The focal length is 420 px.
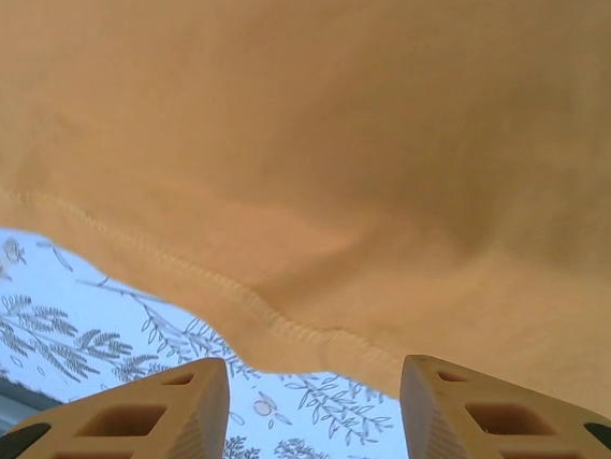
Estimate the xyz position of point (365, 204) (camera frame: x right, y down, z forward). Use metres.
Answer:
(0.019, -0.008, 0.134)

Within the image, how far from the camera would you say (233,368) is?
0.171 m

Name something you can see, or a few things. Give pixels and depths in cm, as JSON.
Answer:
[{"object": "stitched hem", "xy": [279, 328], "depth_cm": 15.8}]

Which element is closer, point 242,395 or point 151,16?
point 151,16

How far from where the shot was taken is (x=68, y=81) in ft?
0.473

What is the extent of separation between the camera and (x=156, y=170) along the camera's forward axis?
148 millimetres

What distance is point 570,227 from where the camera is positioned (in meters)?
0.121

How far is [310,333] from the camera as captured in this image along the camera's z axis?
156 mm

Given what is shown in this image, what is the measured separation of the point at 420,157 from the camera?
0.409ft

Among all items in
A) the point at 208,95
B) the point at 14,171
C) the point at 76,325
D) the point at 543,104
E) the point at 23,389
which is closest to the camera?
the point at 543,104

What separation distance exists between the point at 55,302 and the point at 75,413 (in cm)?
13.4

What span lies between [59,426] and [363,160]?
0.325ft

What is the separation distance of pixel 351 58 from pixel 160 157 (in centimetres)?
7.2

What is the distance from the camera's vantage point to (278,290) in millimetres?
152

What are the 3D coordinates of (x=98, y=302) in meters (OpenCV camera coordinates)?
(-0.086, 0.030, 0.176)

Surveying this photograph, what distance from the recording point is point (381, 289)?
0.468 ft

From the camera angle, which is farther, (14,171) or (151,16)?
(14,171)

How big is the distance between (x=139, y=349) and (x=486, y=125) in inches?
6.25
